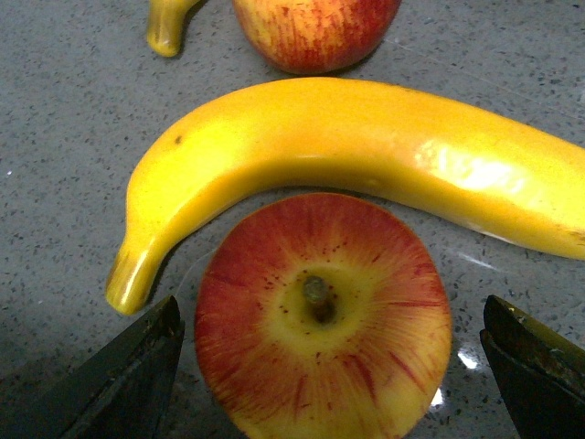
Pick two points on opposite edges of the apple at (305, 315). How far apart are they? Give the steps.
Real size ≈ 6.1 cm
Opposite edges: (196, 315), (450, 315)
Apparent size = 450 - 196 = 254 px
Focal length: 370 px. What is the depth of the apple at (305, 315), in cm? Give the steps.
Distance = focal length × real size / apparent size = 370 × 6.1 / 254 = 8.9 cm
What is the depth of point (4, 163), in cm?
18.8
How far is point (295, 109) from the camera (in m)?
0.127
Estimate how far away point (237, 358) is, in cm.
8.5
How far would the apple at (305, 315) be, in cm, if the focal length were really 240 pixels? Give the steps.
Distance = focal length × real size / apparent size = 240 × 6.1 / 254 = 5.8 cm
